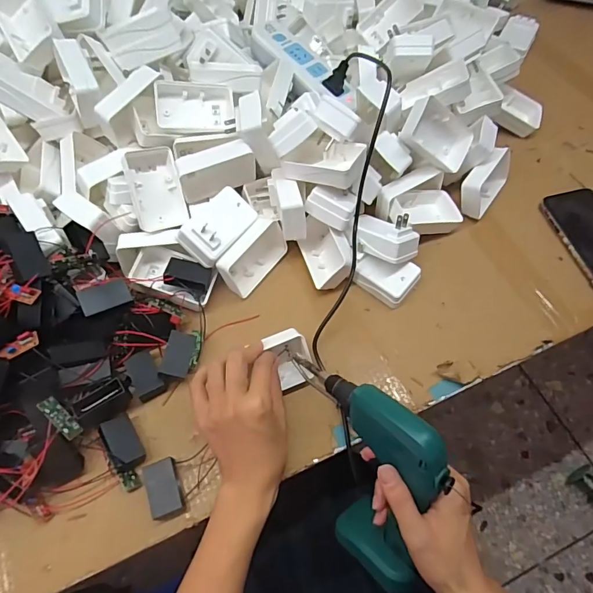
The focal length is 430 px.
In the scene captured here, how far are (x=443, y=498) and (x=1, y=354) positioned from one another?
41.2 cm

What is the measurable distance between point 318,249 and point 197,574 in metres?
0.362

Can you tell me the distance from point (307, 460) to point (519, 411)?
3.123 feet

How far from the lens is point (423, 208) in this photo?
0.569m

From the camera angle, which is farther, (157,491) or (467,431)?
(467,431)

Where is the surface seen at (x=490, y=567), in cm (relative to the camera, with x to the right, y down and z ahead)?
(45.9, 64.4, 102.3)

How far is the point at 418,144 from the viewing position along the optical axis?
0.518 metres

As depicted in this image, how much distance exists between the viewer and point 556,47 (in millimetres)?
758

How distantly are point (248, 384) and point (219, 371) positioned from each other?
0.029 meters

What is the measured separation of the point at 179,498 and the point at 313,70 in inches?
21.09

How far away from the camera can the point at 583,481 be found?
106.4 centimetres

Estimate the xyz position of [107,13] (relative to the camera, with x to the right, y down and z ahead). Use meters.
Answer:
(-0.234, -0.351, 0.535)

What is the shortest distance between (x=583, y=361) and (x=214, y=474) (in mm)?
1189

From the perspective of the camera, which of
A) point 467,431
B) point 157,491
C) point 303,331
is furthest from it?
point 467,431

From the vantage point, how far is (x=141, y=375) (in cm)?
46.1

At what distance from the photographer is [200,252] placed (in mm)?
484

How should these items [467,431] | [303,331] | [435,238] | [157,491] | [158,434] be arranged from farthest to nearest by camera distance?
[467,431] > [435,238] > [303,331] > [158,434] > [157,491]

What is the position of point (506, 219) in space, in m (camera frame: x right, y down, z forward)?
(0.273, -0.100, 0.562)

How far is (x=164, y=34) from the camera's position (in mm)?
534

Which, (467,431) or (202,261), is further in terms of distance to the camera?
(467,431)

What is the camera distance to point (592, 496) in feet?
3.481

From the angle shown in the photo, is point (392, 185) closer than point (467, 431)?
Yes

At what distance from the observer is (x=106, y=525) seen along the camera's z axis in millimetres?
409
